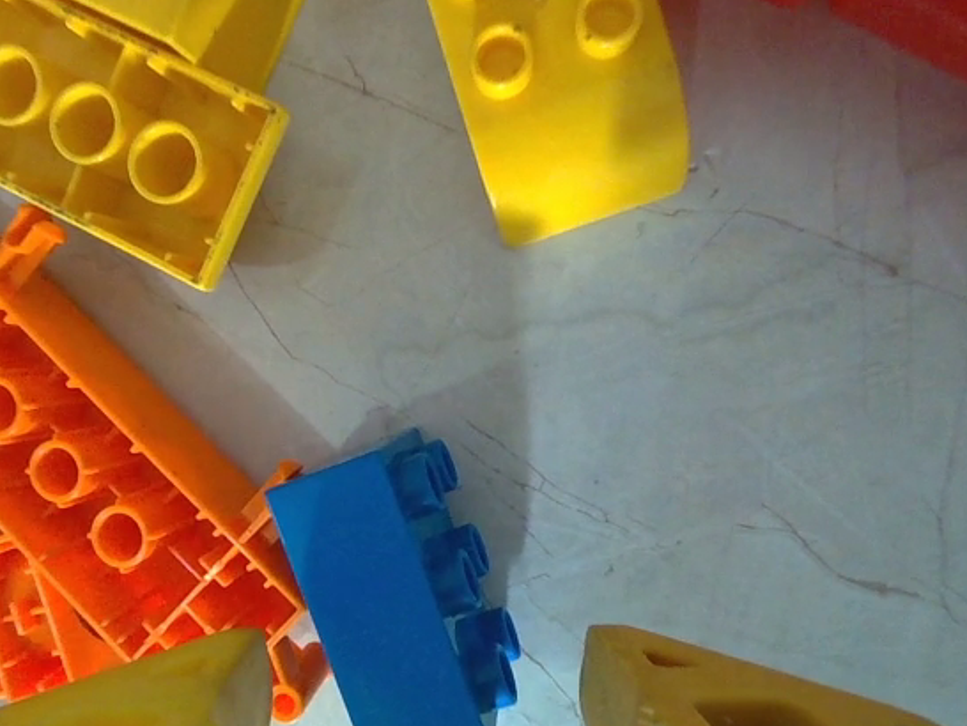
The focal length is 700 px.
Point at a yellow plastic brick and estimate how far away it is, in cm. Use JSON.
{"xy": [560, 64], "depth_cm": 10.3}
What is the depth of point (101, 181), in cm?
11.8
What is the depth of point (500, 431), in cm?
12.8
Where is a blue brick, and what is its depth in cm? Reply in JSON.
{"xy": [388, 574], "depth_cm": 10.2}
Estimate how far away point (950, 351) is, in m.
0.114
